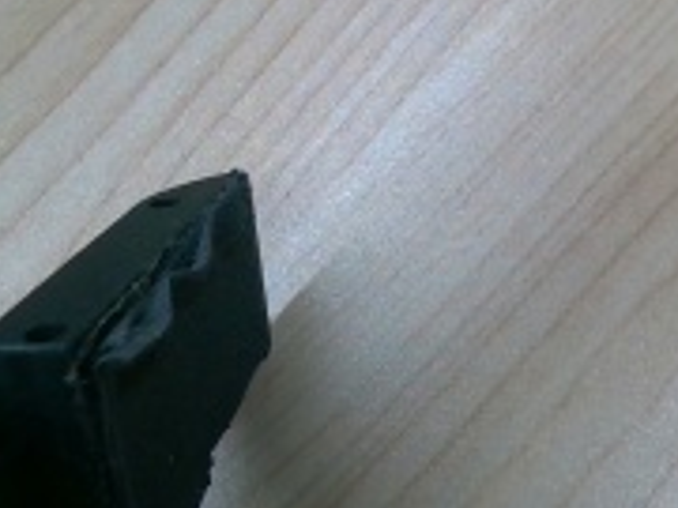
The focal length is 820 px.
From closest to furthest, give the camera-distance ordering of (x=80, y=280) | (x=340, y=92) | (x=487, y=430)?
(x=80, y=280)
(x=487, y=430)
(x=340, y=92)

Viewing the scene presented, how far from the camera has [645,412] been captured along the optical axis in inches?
3.61

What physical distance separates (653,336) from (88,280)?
0.063m

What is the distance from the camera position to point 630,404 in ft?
0.303

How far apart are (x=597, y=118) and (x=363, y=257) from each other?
0.038 m

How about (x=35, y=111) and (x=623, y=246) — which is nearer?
(x=623, y=246)

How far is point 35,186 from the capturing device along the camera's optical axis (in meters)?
0.121

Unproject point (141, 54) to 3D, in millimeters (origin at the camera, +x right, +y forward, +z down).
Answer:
(-28, 127, -29)

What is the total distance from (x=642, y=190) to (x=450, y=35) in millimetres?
37

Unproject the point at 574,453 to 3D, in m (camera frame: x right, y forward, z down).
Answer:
(0.027, 0.092, 0.023)

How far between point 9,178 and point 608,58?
0.085 meters

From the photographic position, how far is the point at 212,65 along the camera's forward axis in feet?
0.408

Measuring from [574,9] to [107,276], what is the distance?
3.09 inches

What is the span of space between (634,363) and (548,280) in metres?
0.015

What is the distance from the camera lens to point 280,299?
4.24 inches

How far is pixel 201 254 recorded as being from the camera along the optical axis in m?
0.083

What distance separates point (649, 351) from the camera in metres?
0.094

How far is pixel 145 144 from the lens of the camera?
121mm

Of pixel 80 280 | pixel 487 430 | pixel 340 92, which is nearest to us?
pixel 80 280

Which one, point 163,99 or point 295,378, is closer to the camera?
point 295,378

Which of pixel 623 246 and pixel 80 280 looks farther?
pixel 623 246

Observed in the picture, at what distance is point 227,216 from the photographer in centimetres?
8.9

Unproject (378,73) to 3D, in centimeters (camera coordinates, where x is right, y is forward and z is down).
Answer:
(0.6, 11.8, -2.6)
